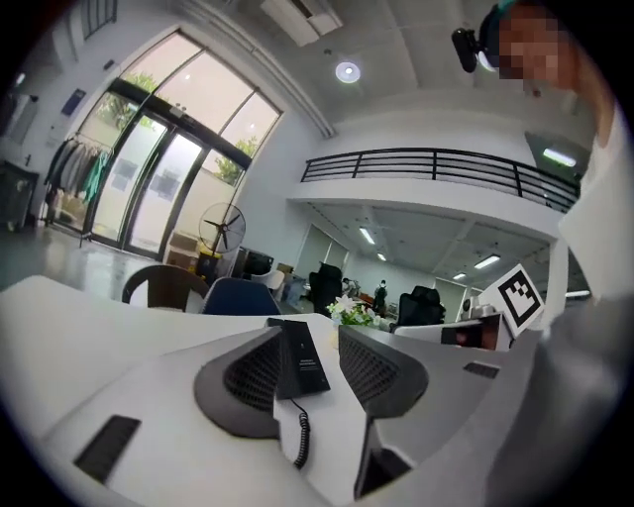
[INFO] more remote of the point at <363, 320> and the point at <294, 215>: the point at <294, 215>
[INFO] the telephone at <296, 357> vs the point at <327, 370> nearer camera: the telephone at <296, 357>
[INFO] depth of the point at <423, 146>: 2.07 m
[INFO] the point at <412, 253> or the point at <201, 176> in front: the point at <201, 176>
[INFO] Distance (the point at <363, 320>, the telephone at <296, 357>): 0.28 m
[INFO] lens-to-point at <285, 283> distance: 3.52 m
